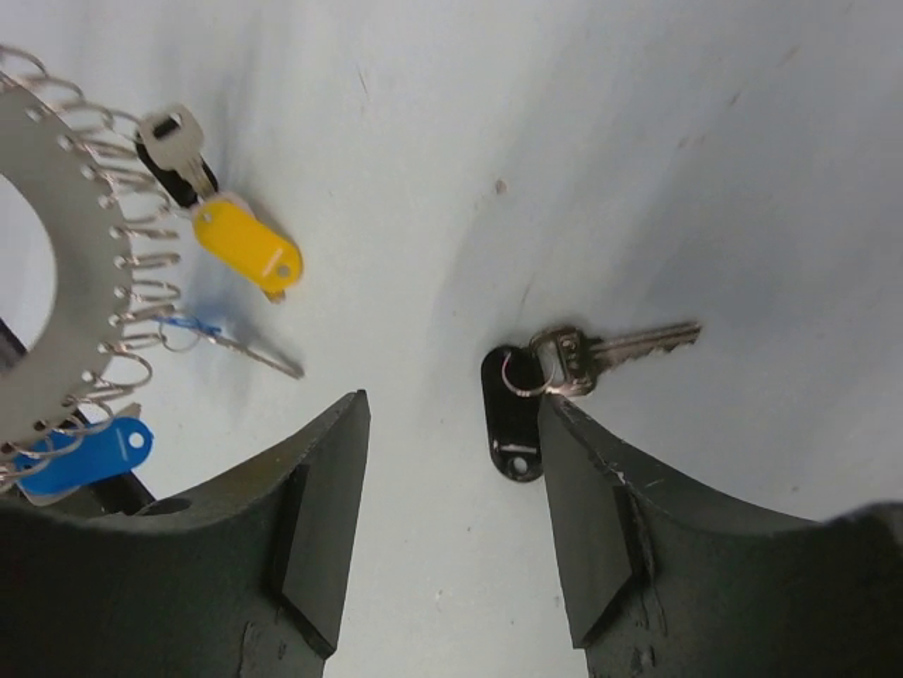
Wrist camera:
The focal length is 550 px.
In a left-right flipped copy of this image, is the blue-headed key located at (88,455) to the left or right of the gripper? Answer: Right.
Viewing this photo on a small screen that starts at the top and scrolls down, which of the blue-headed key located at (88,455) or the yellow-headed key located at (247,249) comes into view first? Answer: The yellow-headed key.
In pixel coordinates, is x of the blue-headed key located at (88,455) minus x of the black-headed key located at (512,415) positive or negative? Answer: Negative.
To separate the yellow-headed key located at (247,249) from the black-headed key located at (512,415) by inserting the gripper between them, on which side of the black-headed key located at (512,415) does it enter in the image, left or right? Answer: Left.
